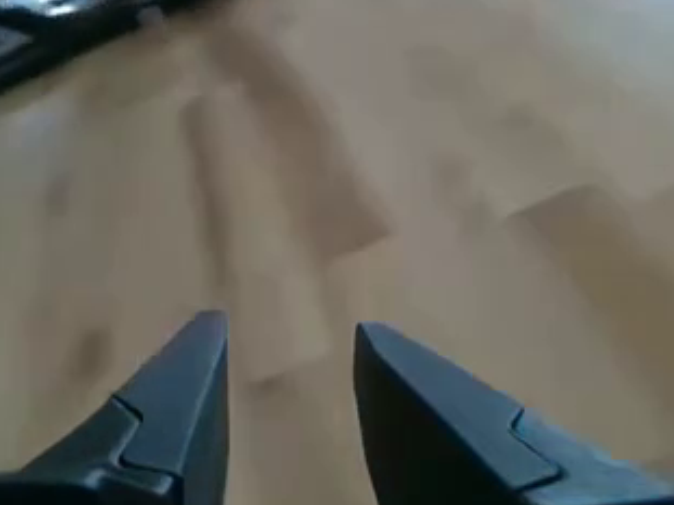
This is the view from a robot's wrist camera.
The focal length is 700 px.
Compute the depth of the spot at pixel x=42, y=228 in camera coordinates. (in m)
0.433m
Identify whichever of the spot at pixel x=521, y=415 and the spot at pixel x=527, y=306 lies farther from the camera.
the spot at pixel x=527, y=306
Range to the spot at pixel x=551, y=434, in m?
0.075m
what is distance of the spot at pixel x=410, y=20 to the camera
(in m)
0.474m
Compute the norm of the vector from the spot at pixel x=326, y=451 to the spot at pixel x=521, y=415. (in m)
0.178m
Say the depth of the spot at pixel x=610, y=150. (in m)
0.314m
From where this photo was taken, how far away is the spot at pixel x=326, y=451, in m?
0.247m
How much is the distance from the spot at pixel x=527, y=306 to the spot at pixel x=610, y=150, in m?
0.092m
